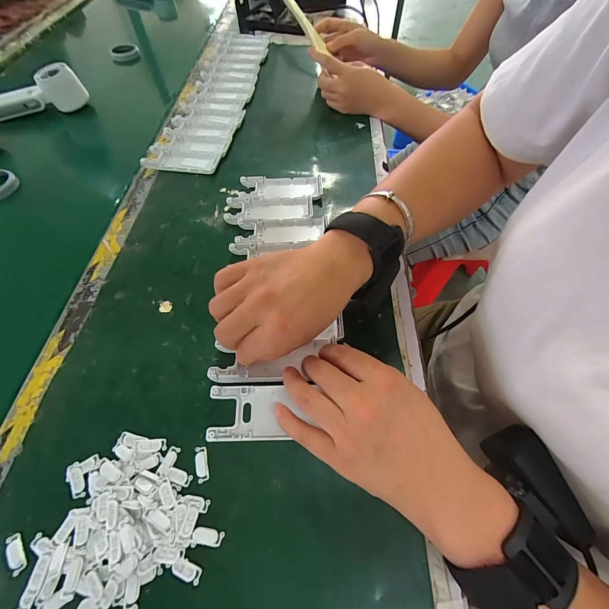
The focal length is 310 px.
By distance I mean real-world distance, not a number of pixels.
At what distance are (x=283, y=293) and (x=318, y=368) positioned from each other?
5.8 centimetres

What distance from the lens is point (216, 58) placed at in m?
0.591

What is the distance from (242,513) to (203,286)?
0.659 feet

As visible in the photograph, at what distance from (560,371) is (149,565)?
0.887 feet

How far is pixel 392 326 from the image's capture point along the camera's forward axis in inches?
11.34

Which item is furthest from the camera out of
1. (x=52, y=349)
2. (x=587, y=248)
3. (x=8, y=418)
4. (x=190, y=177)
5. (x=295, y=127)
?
(x=295, y=127)

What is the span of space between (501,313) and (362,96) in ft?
1.336

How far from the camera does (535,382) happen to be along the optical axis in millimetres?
182

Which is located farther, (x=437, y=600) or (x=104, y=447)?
(x=104, y=447)

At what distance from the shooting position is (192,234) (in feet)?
1.162

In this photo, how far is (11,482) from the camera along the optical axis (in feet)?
0.742

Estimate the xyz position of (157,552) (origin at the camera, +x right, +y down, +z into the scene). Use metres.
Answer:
(-0.094, 0.158, 0.201)

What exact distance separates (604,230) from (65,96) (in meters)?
0.738

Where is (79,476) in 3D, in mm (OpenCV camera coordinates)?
(-162, 123, 224)

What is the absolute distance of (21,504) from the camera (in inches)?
8.60

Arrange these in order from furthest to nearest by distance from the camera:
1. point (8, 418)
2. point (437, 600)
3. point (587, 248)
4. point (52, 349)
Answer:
point (52, 349)
point (8, 418)
point (437, 600)
point (587, 248)

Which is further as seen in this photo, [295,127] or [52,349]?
[295,127]

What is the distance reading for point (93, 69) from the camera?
109.0 cm

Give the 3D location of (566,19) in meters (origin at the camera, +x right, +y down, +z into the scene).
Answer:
(0.168, -0.183, 0.190)

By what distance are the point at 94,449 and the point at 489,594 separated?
10.46 inches

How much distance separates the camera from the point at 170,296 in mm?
310

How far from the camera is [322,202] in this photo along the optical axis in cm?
38.5

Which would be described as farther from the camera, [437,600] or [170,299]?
[170,299]
